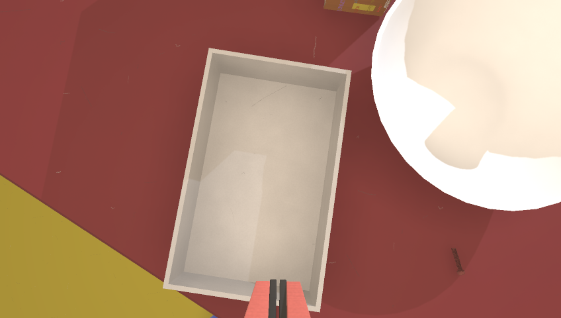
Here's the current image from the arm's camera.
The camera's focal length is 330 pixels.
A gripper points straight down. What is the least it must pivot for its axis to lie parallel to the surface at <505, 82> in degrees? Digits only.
83
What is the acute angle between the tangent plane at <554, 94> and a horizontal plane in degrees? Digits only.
44
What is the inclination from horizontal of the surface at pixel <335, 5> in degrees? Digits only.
90
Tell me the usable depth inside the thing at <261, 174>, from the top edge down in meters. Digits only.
0.03
